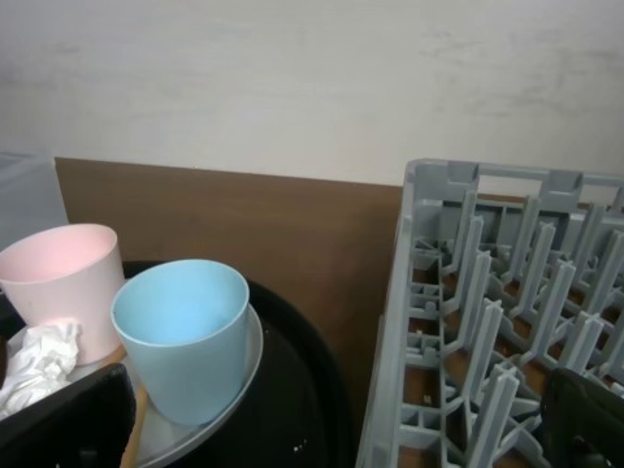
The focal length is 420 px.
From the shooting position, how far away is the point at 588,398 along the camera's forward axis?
76 millimetres

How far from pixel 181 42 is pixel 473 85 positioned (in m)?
0.40

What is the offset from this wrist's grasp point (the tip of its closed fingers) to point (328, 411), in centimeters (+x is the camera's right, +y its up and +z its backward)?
(0.6, -8.0, -17.6)

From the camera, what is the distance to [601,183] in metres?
0.39

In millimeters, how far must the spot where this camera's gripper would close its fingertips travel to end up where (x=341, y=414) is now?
181

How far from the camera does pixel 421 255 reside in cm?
42.1

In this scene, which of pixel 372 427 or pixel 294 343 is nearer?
pixel 372 427

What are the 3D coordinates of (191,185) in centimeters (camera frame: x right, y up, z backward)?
(-17.6, 7.2, -63.0)

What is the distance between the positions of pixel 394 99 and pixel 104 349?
0.45m

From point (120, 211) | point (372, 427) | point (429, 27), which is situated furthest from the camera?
point (120, 211)

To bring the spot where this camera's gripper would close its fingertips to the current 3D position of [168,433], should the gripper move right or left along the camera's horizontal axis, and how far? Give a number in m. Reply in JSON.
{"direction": "left", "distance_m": 0.092}

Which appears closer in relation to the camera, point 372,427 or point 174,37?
point 372,427

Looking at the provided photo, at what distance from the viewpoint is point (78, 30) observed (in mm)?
618

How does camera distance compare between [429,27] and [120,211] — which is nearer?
[429,27]

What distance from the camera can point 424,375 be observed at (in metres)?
0.30

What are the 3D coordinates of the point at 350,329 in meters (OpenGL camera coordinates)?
(0.033, -0.081, -0.358)

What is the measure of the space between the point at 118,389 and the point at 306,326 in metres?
0.24

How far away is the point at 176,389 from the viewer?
0.777 feet

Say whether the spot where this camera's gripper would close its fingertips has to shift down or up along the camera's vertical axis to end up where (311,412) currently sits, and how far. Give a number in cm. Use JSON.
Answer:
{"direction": "down", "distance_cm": 8.3}

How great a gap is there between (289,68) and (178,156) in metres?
0.23

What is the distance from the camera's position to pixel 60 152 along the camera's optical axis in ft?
2.39

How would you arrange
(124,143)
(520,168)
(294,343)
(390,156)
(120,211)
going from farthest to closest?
(124,143), (390,156), (120,211), (520,168), (294,343)

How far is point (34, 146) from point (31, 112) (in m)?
0.06

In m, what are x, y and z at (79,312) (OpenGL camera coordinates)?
(-0.154, -0.052, -0.287)

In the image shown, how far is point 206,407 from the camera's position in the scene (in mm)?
250

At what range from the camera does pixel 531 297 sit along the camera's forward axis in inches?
13.61

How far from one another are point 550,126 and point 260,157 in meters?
0.41
